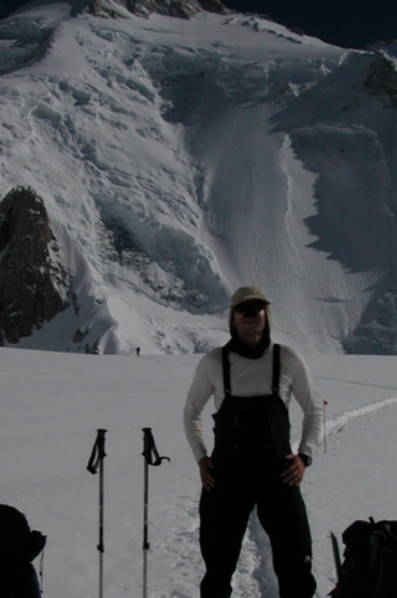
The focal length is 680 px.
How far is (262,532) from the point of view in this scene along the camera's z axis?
6.73 meters

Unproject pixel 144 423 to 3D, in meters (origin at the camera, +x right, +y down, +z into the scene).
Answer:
(-1.11, 2.62, 13.82)

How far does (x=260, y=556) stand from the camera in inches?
237

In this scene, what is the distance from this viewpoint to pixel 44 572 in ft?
17.4

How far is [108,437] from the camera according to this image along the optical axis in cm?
1200

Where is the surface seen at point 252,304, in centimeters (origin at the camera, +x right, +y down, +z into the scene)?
(31, 5, 402)

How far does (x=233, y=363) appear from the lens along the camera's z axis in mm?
4045

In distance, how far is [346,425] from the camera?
1421cm

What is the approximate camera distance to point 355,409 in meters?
16.8

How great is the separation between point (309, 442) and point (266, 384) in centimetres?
51

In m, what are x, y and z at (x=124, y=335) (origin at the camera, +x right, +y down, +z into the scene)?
(-8.49, 4.51, 77.33)

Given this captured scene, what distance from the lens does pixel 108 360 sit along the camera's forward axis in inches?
1254

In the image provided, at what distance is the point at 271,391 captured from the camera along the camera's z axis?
3962 millimetres
